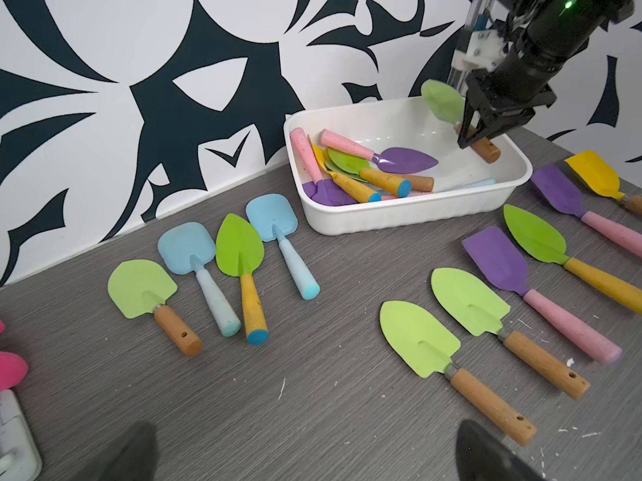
Q: Report fingertip-to-storage box seen at (x=399, y=215) range.
A: approx 397 mm
